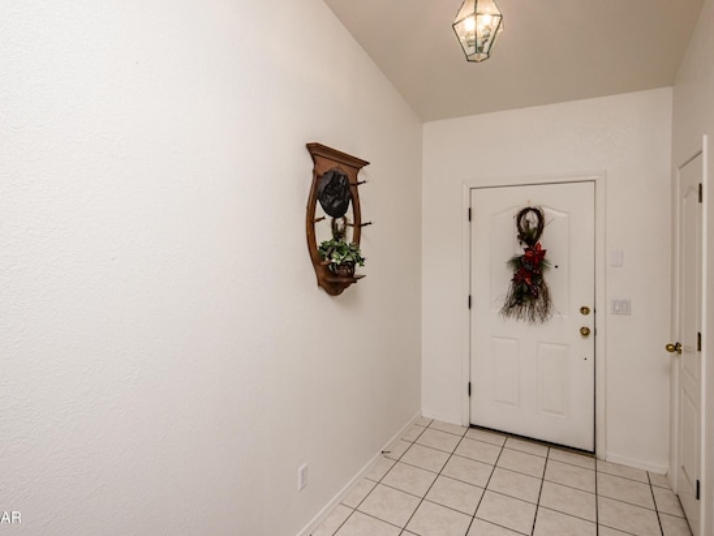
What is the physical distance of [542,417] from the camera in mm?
2990

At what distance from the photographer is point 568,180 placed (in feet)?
9.45

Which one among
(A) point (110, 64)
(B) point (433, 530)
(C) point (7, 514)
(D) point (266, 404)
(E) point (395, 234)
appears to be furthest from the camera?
(E) point (395, 234)

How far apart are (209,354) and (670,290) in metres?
2.91

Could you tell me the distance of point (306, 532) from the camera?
1905mm

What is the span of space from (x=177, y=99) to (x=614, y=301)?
117 inches

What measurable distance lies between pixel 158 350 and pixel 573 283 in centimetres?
282

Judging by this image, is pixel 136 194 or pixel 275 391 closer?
pixel 136 194

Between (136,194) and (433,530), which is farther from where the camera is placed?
(433,530)

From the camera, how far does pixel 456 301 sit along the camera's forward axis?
10.8ft

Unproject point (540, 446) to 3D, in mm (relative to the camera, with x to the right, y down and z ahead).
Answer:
(1368, 1336, 2928)

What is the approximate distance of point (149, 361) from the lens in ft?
3.75

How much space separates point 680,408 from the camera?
7.77ft

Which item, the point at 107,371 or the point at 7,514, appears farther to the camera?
the point at 107,371

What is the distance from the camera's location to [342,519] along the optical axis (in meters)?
2.06

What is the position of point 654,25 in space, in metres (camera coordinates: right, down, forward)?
(1.55, -1.26, 2.03)

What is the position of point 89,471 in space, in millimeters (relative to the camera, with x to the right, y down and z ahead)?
(-703, 533, 988)

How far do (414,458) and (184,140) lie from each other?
2.49 meters

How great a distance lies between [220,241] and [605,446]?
2.99 meters

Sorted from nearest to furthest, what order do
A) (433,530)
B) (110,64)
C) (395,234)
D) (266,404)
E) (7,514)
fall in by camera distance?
(7,514), (110,64), (266,404), (433,530), (395,234)

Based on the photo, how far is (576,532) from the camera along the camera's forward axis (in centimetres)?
203

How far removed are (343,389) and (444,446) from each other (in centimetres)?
119

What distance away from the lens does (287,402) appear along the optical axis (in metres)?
1.75
